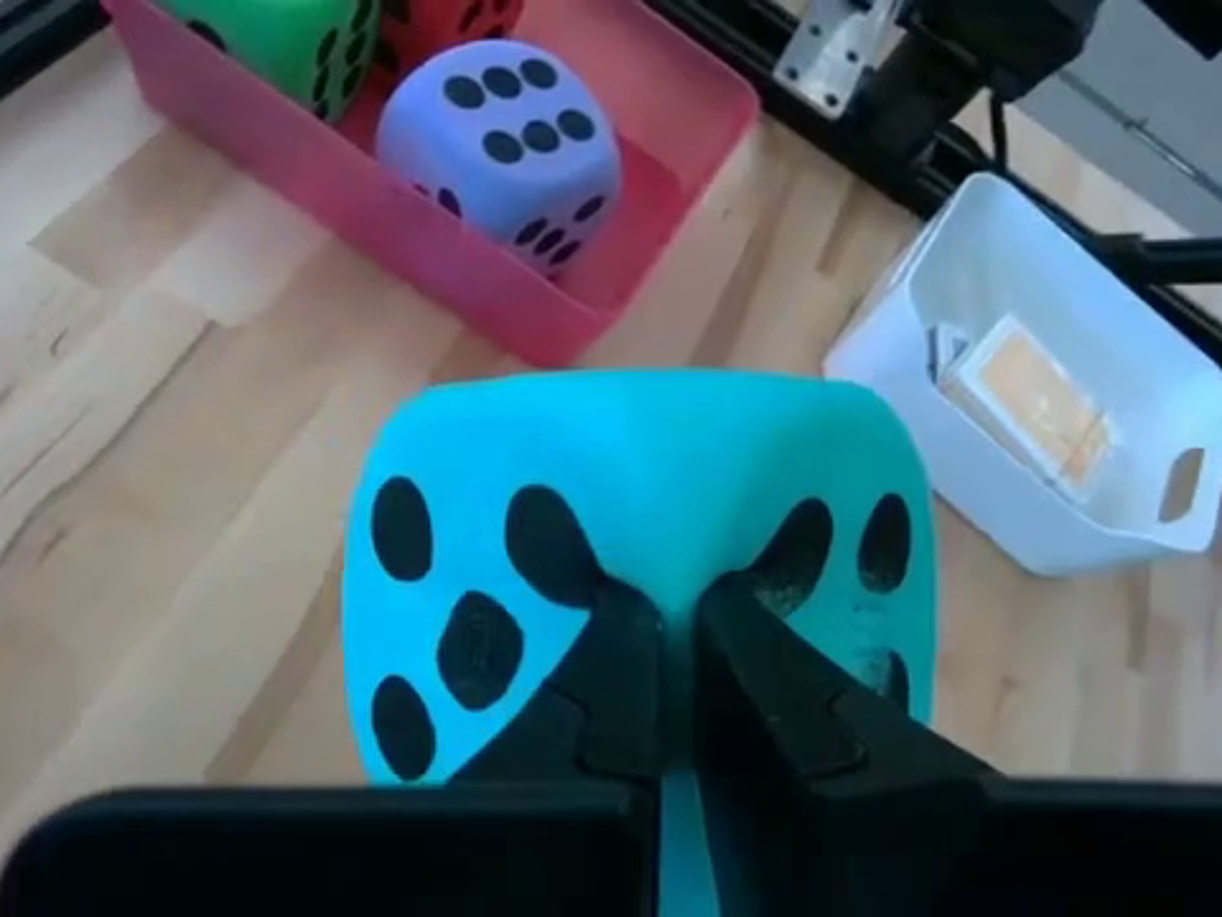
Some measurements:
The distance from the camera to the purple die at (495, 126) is 330 millimeters.
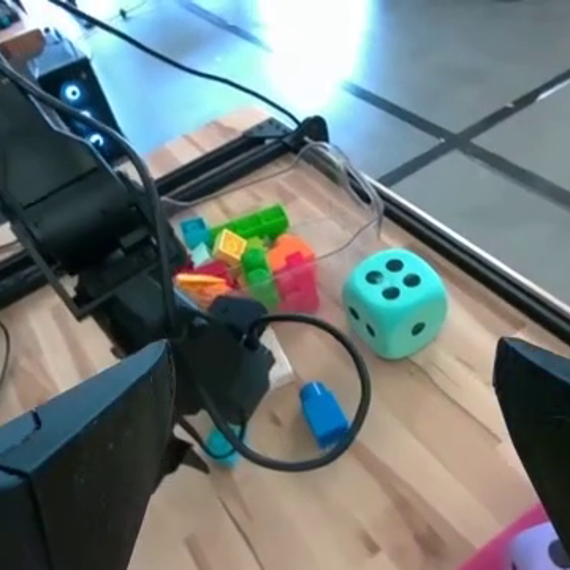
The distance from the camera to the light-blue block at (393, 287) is 499 millimeters.
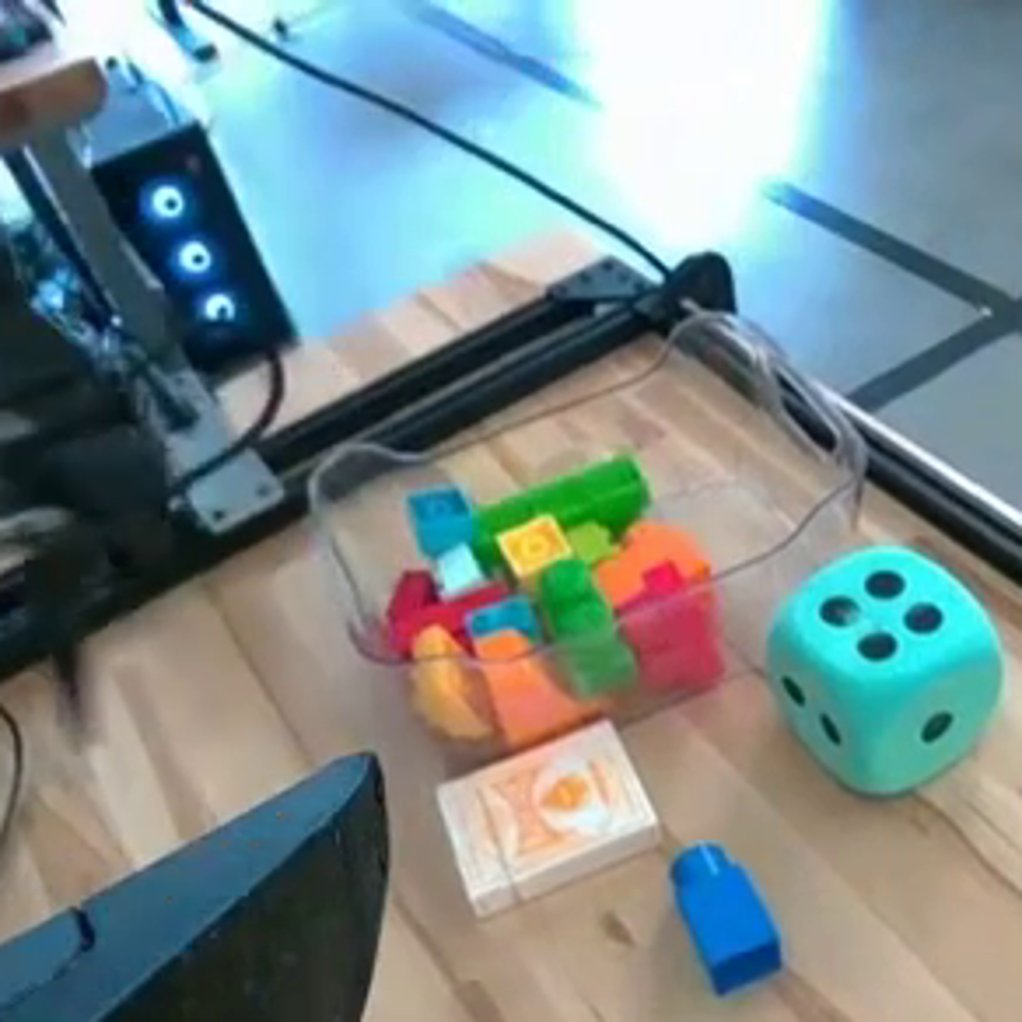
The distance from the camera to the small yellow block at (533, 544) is 604 millimeters.
